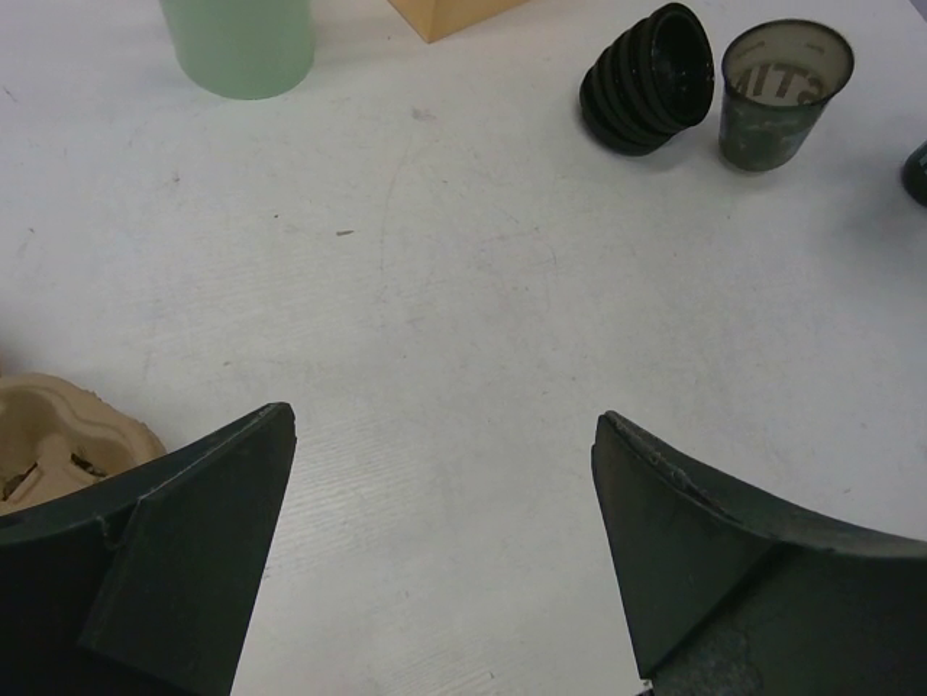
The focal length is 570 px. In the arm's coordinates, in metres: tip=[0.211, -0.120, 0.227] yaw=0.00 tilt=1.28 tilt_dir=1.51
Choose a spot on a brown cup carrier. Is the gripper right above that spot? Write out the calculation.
Brown cup carrier: pixel (65, 441)
Where the gripper would land: (387, 514)
Gap right in the picture ≈ -0.176 m
Gap up in the picture ≈ 0.028 m
Picture right, in the arm's axes = (cos(yaw), sin(yaw)) = (cos(0.00), sin(0.00)) = (1.000, 0.000)
Picture up, in the arm's axes = (-sin(yaw), cos(yaw)) = (0.000, 1.000)
Move = gap right * picture right + gap up * picture up = -0.176 * (1.000, 0.000) + 0.028 * (0.000, 1.000) = (-0.176, 0.028) m
Goal = tip + move = (0.211, -0.120) + (-0.176, 0.028) = (0.035, -0.092) m
Distance to move = sqrt((-0.176)^2 + 0.028^2) = 0.178 m
Lined up (within 0.02 m)? 0.178 >= 0.02, so no
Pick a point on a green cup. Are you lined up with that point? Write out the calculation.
Green cup: pixel (242, 50)
Where the gripper would land: (387, 514)
Gap right in the picture ≈ -0.124 m
Gap up in the picture ≈ 0.306 m
Picture right, in the arm's axes = (cos(yaw), sin(yaw)) = (cos(0.00), sin(0.00)) = (1.000, 0.000)
Picture up, in the arm's axes = (-sin(yaw), cos(yaw)) = (0.000, 1.000)
Move = gap right * picture right + gap up * picture up = -0.124 * (1.000, 0.000) + 0.306 * (0.000, 1.000) = (-0.124, 0.306) m
Goal = tip + move = (0.211, -0.120) + (-0.124, 0.306) = (0.087, 0.186) m
Distance to move = sqrt((-0.124)^2 + 0.306^2) = 0.330 m
Lined up (within 0.02 m)? 0.330 >= 0.02, so no
